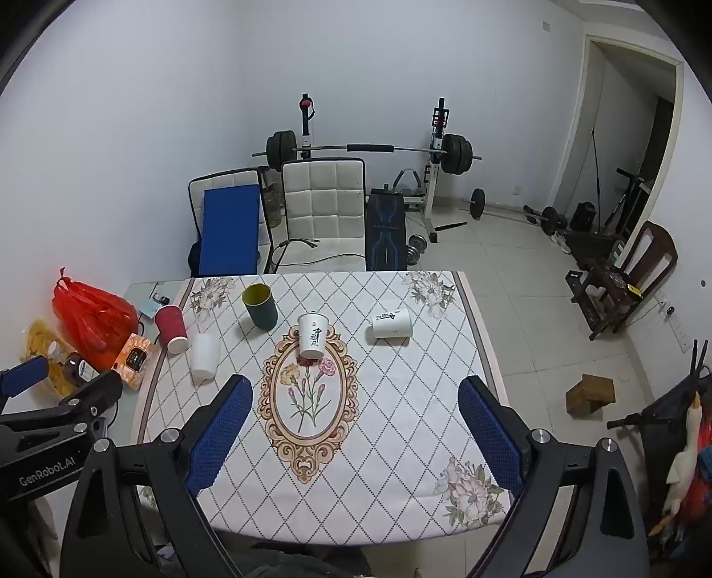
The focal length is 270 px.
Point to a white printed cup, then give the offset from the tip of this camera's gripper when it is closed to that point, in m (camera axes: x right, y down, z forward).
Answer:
(313,335), offset (-0.088, 0.035, 0.452)

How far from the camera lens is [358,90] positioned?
1601 millimetres

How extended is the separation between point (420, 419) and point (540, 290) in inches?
71.51

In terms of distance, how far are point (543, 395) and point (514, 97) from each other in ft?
7.475

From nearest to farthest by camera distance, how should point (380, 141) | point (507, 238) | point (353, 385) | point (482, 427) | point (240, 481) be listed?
point (482, 427) < point (240, 481) < point (353, 385) < point (380, 141) < point (507, 238)

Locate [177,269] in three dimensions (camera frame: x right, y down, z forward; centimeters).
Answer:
(-84.4, -15.6, 111.5)

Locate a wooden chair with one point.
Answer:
(623,285)

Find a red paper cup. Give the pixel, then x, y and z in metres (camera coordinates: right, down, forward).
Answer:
[171, 328], at (-0.455, 0.067, 0.578)

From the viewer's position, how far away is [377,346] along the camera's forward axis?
629 mm

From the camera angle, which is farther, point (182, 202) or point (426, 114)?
point (426, 114)

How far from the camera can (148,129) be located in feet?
2.288

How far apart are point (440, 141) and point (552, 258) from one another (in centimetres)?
144.2

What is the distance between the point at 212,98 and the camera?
1.101 metres

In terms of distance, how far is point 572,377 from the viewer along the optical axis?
1.261 metres

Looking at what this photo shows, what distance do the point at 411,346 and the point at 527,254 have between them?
6.653 ft

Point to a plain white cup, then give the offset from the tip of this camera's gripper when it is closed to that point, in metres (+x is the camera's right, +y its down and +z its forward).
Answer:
[204, 356], offset (-0.335, 0.086, 0.412)

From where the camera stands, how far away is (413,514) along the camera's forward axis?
38.1 centimetres

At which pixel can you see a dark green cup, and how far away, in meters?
(260,306), 0.582 meters

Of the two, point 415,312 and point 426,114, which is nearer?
point 415,312

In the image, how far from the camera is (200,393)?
0.537 meters

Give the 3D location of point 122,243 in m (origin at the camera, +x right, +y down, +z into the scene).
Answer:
(-0.837, -0.211, 0.713)

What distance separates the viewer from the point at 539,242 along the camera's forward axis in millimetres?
2168
